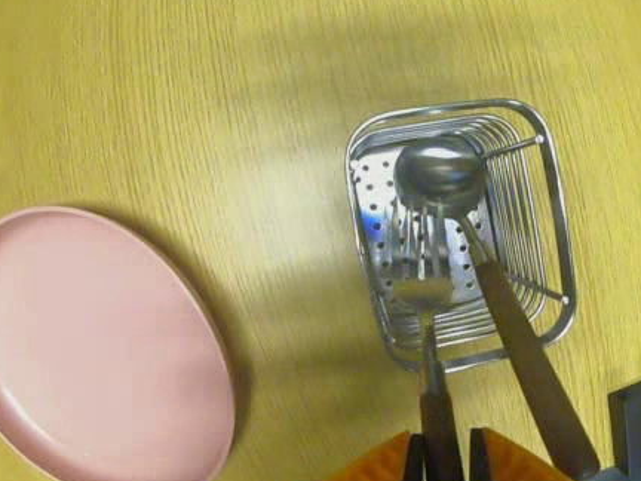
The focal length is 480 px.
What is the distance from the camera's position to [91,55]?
260 millimetres

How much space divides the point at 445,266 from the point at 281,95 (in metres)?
0.140

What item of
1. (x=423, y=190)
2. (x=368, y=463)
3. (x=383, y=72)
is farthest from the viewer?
(x=383, y=72)

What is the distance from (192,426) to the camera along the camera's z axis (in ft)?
0.853

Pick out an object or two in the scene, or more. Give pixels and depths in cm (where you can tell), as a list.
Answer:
- spoon (482, 275)
- pink plate (92, 357): 26.3 cm
- wire cutlery holder (548, 186)
- fork (441, 423)

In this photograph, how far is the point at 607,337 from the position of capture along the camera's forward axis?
252mm

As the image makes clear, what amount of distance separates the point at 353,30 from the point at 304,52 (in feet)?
0.105

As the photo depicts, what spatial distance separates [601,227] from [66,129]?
0.340m

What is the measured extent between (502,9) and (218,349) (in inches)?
10.93

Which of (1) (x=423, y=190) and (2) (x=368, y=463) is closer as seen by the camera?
(2) (x=368, y=463)

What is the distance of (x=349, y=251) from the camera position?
0.852 feet

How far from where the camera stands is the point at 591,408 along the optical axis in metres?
0.254

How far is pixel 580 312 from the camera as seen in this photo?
0.252 m

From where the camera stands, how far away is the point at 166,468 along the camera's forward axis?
10.26 inches

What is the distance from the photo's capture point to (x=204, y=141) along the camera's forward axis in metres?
0.260

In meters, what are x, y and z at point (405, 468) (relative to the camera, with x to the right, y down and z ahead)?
(0.020, 0.073, 0.118)

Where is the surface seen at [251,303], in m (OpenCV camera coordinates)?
(-0.040, 0.039, 0.264)

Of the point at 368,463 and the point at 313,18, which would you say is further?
the point at 313,18
